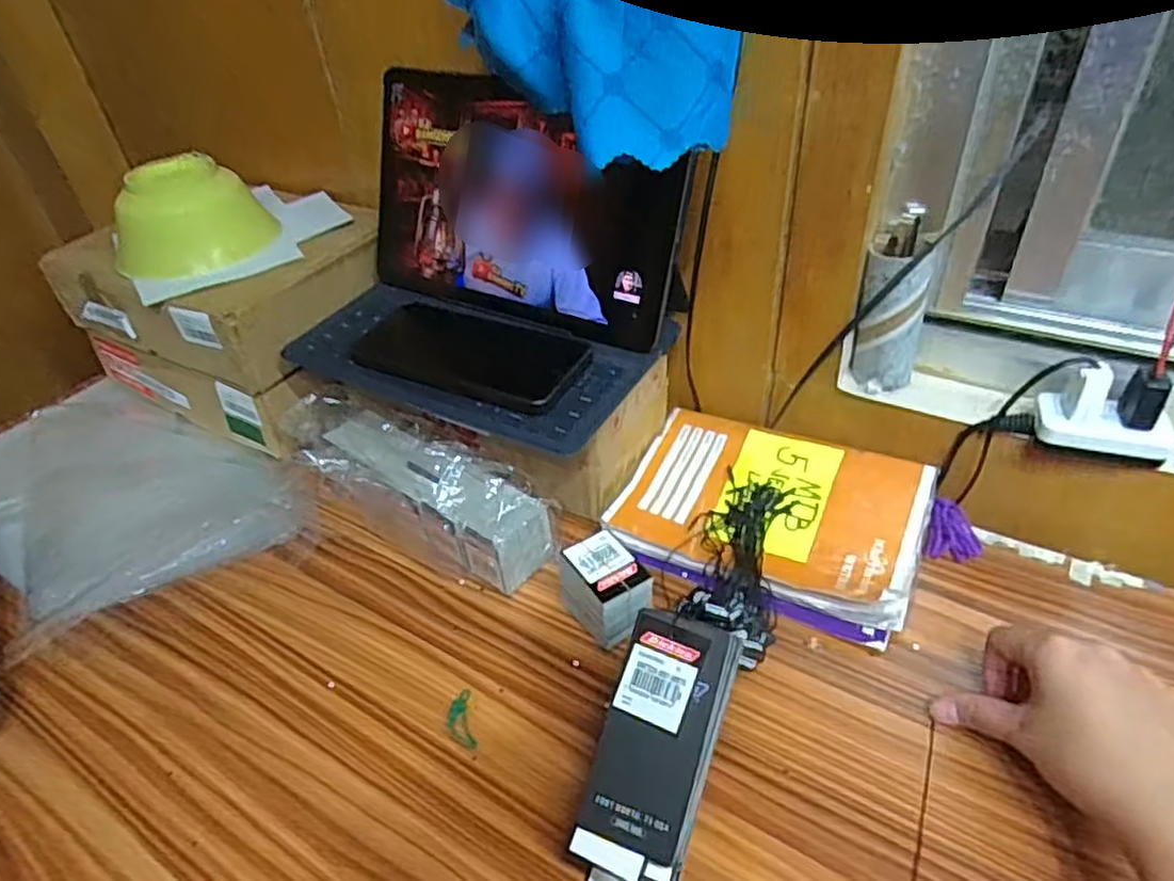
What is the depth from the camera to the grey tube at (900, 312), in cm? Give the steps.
Edges: (904, 257), (880, 392)
Actual span parallel to the image plane: about 9.6 cm
Span in pixels = sqrt((904 - 880)^2 + (392 - 257)^2) = 137 px
Focal length: about 720 px
Distance from the camera = focal length * actual span / span in pixels = 720 * 9.6 / 137 = 50.5 cm
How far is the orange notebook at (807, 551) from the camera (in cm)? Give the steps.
Edges: (602, 515), (914, 585)
Actual span parallel to the image plane: about 23.2 cm
Span in pixels = sqrt((914 - 602)^2 + (585 - 515)^2) = 320 px
Distance from the camera = focal length * actual span / span in pixels = 720 * 23.2 / 320 = 52.2 cm
